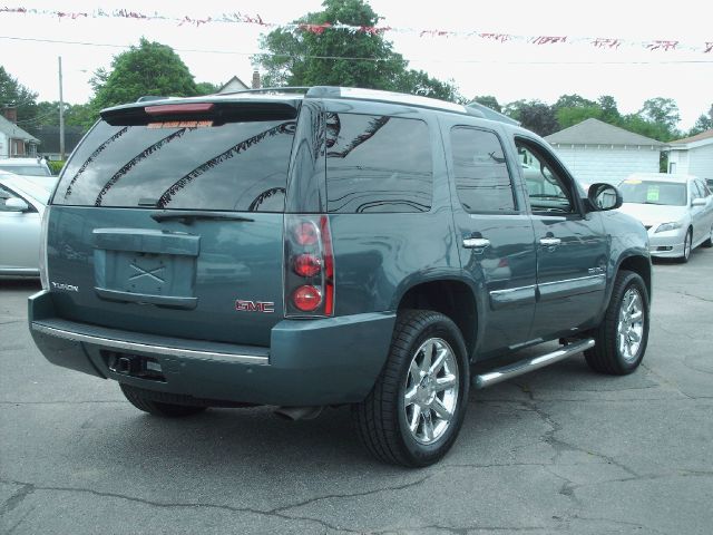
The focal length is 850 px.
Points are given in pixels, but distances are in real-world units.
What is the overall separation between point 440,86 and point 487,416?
2922 inches

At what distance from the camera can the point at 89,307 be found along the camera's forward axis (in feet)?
14.0

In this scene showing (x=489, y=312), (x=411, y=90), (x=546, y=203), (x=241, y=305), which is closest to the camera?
(x=241, y=305)

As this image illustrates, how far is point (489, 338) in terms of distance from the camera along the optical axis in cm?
493

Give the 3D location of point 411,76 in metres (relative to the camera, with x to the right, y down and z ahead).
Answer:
(4.54, -15.75, 70.19)

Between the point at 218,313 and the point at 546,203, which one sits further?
the point at 546,203

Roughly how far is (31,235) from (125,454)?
6778 millimetres

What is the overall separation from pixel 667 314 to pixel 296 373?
23.0 feet

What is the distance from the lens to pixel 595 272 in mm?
5965

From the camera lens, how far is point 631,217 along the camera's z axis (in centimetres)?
670

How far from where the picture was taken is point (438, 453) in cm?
446

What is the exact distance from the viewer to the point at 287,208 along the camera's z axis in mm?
3766

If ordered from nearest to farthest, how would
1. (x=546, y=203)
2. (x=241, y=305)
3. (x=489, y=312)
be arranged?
(x=241, y=305), (x=489, y=312), (x=546, y=203)

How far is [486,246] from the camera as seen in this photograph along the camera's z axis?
15.5 feet

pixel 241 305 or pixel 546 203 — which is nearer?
pixel 241 305

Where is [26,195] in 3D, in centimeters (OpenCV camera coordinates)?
(-420, -91, 1082)

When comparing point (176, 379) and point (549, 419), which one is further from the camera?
point (549, 419)

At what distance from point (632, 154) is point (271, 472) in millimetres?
42912

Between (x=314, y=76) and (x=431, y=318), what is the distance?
193ft

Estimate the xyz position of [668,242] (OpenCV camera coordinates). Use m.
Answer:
(5.52, -0.44, 15.04)

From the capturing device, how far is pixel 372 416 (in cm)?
414

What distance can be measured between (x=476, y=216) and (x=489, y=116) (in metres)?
0.93

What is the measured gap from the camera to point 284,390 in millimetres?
3777
